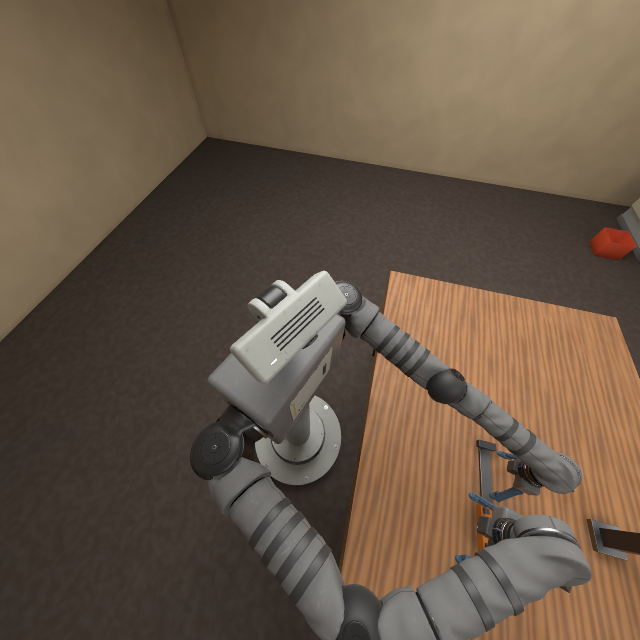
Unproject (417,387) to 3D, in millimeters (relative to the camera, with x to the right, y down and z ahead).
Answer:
(398, 275, 1105)

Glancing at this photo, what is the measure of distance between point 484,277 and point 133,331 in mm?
3033

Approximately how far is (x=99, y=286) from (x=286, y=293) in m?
2.631

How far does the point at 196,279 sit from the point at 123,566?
6.275 ft

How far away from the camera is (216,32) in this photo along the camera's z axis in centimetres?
280.2

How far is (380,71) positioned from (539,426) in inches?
132.67

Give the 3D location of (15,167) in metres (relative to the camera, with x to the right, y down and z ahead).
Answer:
(-2.123, -1.063, 1.889)

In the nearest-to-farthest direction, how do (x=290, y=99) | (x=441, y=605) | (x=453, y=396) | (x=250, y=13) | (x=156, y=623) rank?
(x=441, y=605) → (x=453, y=396) → (x=156, y=623) → (x=250, y=13) → (x=290, y=99)

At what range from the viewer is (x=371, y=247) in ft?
8.762

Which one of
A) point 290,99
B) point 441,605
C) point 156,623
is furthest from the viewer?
point 290,99

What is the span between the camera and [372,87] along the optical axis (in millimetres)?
2845

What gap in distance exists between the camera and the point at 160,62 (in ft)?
9.152

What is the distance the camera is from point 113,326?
83.73 inches

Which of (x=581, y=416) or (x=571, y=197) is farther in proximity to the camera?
(x=571, y=197)

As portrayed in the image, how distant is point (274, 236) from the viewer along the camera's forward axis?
2718mm

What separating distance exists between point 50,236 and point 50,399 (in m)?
1.318

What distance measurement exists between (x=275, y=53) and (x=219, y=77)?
760 mm

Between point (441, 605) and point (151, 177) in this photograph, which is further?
point (151, 177)

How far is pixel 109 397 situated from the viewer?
183.6 centimetres

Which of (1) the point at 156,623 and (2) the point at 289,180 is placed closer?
(1) the point at 156,623

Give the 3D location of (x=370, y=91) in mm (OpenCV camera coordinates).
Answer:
(536, -2426, 2877)

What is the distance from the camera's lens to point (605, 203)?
316.0 centimetres

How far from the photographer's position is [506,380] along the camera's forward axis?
1.131m
